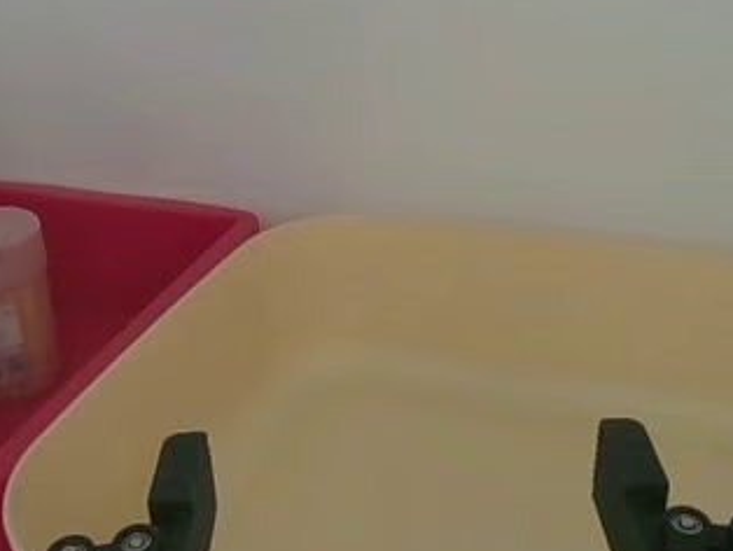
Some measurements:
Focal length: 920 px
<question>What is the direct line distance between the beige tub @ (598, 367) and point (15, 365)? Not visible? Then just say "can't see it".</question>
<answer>approx. 10 inches</answer>
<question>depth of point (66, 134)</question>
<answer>approx. 19 inches</answer>
